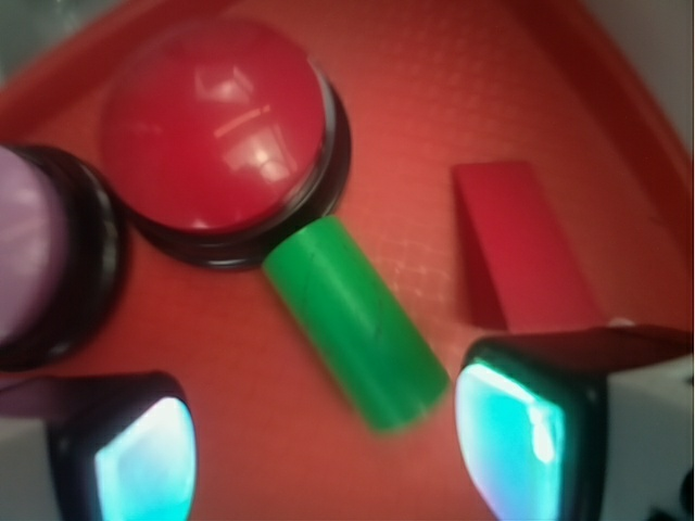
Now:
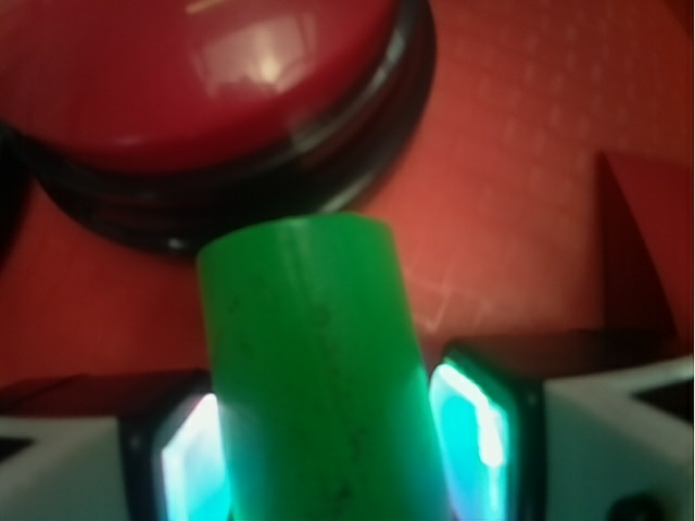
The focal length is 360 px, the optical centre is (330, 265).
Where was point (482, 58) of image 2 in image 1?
[382, 123]
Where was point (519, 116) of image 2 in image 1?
[406, 156]
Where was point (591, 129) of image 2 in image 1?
[450, 155]
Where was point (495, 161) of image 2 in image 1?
[395, 185]
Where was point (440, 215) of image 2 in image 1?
[368, 221]
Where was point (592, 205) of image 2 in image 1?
[453, 201]
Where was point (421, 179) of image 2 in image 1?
[355, 203]
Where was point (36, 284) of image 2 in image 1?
[147, 298]
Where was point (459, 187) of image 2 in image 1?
[377, 204]
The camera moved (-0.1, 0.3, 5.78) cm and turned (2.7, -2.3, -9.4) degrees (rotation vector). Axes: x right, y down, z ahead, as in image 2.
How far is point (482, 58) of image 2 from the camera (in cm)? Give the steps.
Same point in image 1: (382, 123)
Lens distortion: too large to triangulate
Estimated depth ≈ 7.6 cm
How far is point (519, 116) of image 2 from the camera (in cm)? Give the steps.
Same point in image 1: (406, 156)
Lens distortion: too large to triangulate
Estimated depth ≈ 7.3 cm
